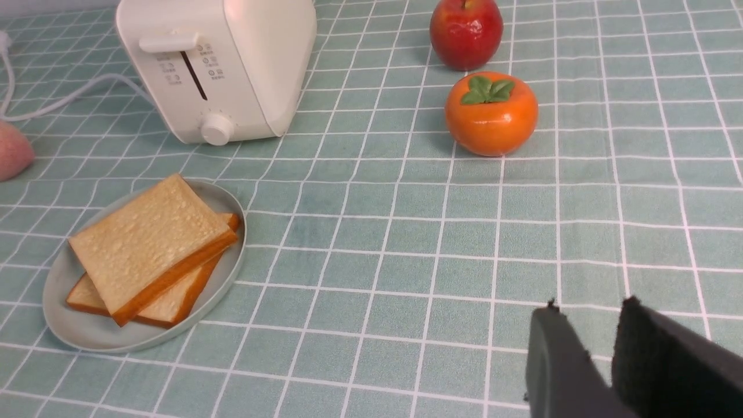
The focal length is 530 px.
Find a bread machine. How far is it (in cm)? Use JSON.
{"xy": [217, 51], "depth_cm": 47.7}
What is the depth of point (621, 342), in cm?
10.4
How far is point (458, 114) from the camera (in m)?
0.48
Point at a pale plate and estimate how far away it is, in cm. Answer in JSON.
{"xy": [89, 331], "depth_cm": 44.2}
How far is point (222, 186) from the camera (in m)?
0.54
